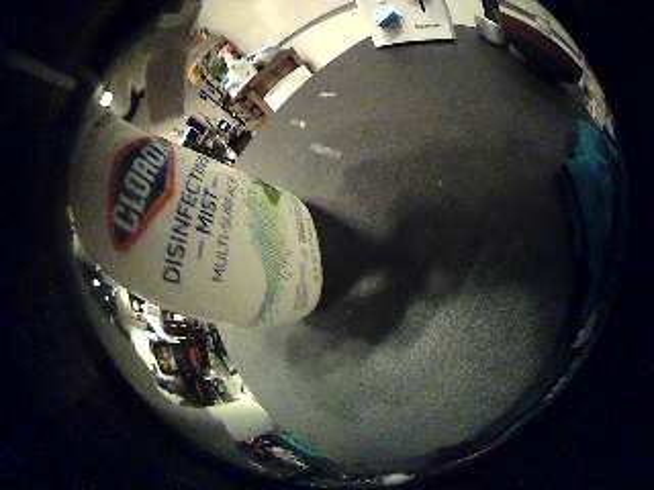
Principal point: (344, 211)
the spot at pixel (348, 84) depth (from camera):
194 millimeters
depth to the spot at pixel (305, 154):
166 millimeters
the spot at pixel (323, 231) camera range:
117 millimeters
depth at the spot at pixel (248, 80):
586 millimeters
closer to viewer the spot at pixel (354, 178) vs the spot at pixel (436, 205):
The spot at pixel (436, 205)
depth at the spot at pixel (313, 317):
95 millimeters
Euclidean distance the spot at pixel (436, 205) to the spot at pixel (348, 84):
217 millimeters
